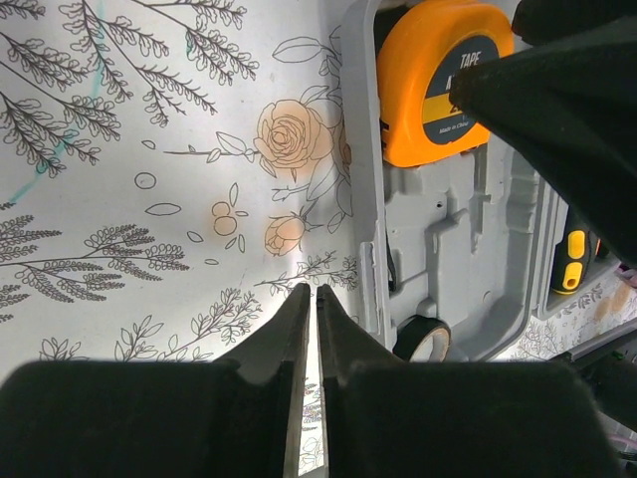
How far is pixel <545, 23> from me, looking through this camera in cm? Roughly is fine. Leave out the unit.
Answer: 13
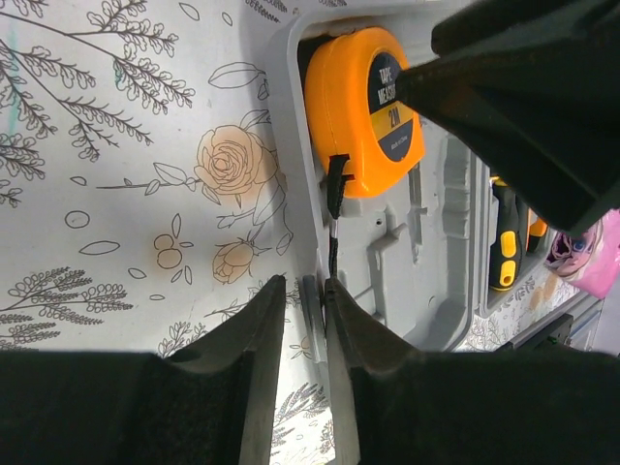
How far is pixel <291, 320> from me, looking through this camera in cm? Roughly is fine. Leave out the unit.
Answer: 18
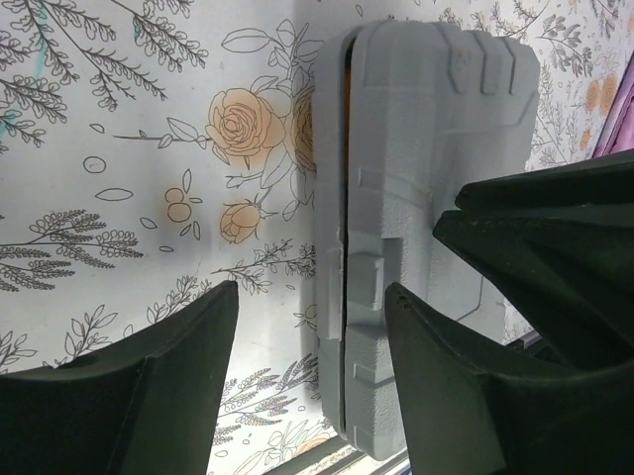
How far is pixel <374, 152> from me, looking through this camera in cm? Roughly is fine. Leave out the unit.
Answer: 14
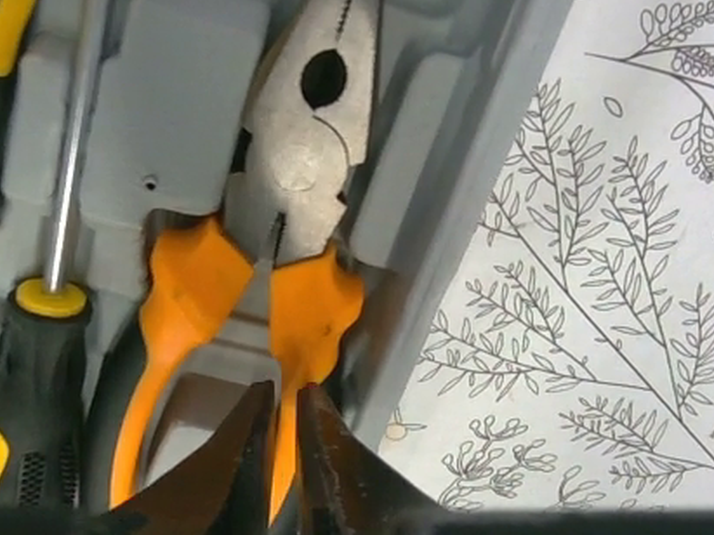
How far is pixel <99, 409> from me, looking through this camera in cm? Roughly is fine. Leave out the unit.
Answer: 15
